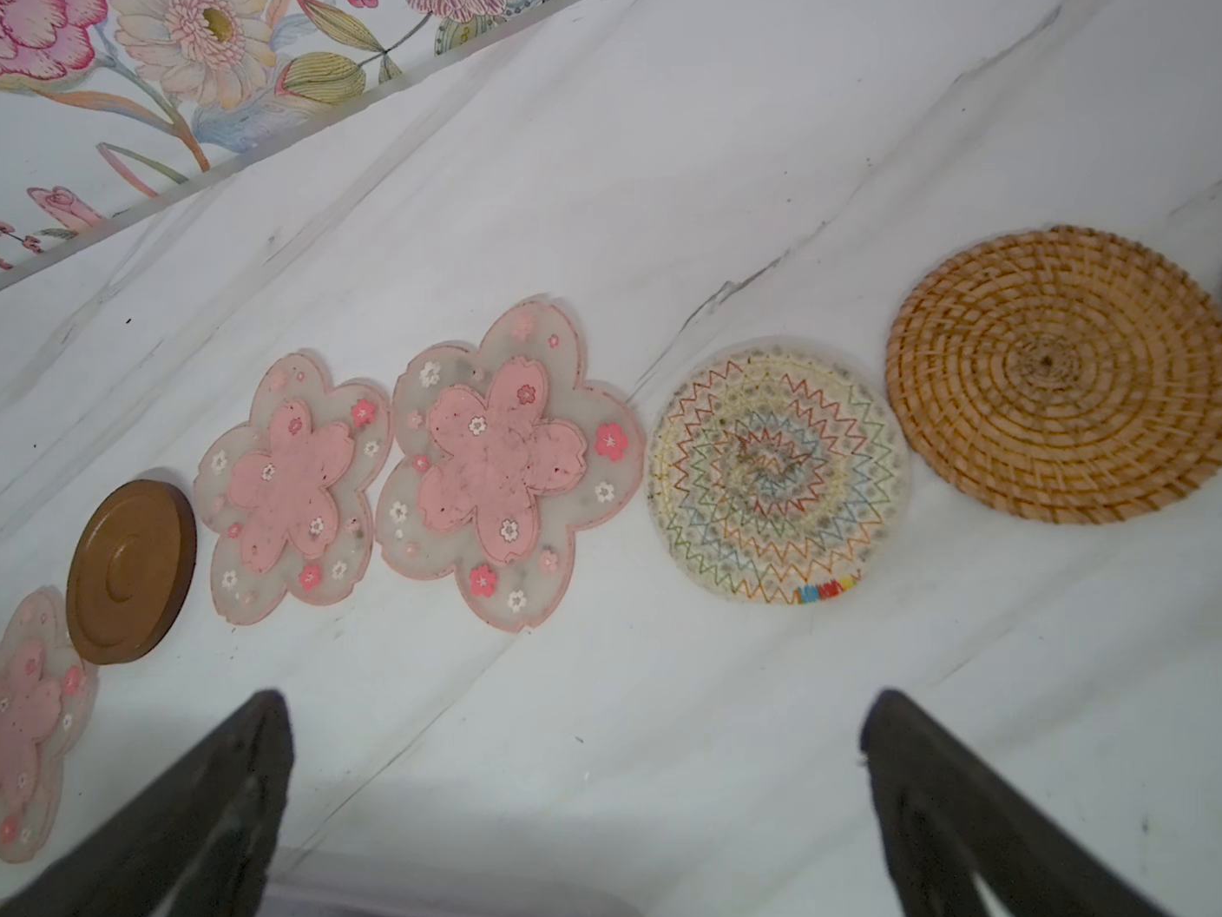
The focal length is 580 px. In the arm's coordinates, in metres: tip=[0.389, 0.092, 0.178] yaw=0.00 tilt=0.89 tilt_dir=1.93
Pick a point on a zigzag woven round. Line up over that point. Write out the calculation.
Zigzag woven round: pixel (778, 478)
Going straight down, the gripper lands at: (723, 659)
Error right in the image ≈ 0.030 m
Error up in the image ≈ 0.066 m
Image right, in the arm's axes = (cos(yaw), sin(yaw)) = (cos(0.00), sin(0.00)) = (1.000, 0.000)
Image up, in the arm's axes = (-sin(yaw), cos(yaw)) = (0.000, 1.000)
Move = error right × image right + error up × image up = 0.030 × (1.000, 0.000) + 0.066 × (0.000, 1.000) = (0.030, 0.066) m
Goal = tip + move = (0.389, 0.092) + (0.030, 0.066) = (0.419, 0.158) m
Distance to move = √(0.030² + 0.066²) = 0.072 m
Lined up already (within 0.02 m)? 0.072 ≥ 0.02, so no
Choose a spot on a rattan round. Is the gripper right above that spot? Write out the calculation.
Rattan round: pixel (1062, 373)
Going straight down, the gripper lands at: (723, 659)
Error right in the image ≈ 0.133 m
Error up in the image ≈ 0.093 m
Image right, in the arm's axes = (cos(yaw), sin(yaw)) = (cos(0.00), sin(0.00)) = (1.000, 0.000)
Image up, in the arm's axes = (-sin(yaw), cos(yaw)) = (0.000, 1.000)
Move = error right × image right + error up × image up = 0.133 × (1.000, 0.000) + 0.093 × (0.000, 1.000) = (0.133, 0.093) m
Goal = tip + move = (0.389, 0.092) + (0.133, 0.093) = (0.522, 0.185) m
Distance to move = √(0.133² + 0.093²) = 0.162 m
Lined up (within 0.02 m)? 0.162 ≥ 0.02, so no
